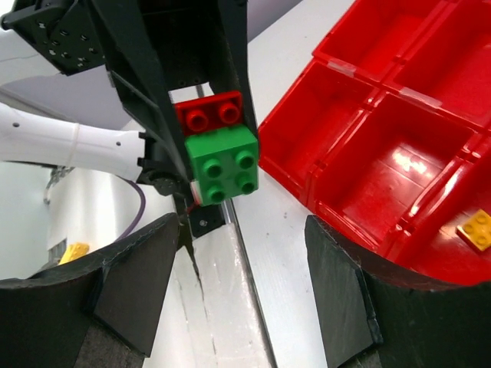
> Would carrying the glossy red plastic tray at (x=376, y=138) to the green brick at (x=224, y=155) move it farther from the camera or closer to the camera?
closer
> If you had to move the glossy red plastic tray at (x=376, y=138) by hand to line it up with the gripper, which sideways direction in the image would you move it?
left
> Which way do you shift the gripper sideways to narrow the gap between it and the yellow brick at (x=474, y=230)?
right
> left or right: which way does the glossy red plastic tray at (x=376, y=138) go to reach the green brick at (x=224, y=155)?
left
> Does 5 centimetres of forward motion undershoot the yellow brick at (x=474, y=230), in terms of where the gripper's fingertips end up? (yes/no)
yes
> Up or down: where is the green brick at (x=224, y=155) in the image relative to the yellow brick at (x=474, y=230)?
up
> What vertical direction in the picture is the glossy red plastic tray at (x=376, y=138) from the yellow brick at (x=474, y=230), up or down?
up
